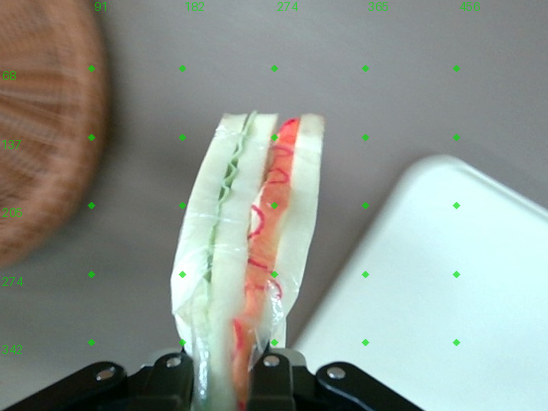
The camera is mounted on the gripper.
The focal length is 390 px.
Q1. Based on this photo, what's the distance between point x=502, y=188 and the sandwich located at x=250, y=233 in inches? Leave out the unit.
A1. 10.5

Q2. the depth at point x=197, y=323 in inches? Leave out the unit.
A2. 4.8

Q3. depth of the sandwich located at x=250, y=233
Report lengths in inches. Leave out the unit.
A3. 5.3

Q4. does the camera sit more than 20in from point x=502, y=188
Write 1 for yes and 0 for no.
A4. 0

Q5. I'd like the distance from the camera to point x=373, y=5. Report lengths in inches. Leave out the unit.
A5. 10.9

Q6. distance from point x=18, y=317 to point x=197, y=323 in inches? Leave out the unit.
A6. 12.4

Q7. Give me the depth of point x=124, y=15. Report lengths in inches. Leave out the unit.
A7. 10.8

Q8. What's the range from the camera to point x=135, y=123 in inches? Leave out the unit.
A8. 11.6

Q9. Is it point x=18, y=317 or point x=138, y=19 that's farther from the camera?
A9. point x=18, y=317

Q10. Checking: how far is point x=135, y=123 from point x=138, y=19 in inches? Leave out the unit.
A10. 2.9

